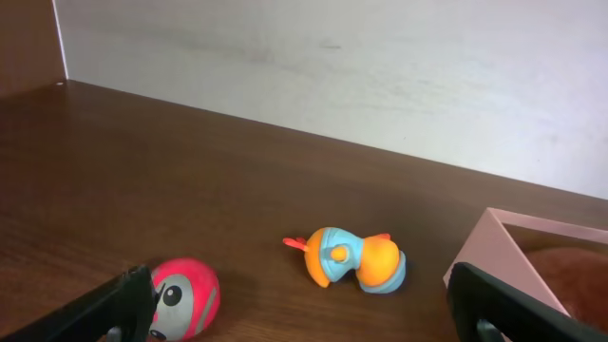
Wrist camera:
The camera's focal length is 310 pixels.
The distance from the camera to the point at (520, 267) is 8.9 in.
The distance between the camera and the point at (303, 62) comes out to 22.1 in.
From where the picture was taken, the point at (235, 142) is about 21.1 in away.
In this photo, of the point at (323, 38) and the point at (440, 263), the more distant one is the point at (323, 38).
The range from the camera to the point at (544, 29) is 19.3 in.
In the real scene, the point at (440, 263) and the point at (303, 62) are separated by 15.8 in, point to point.
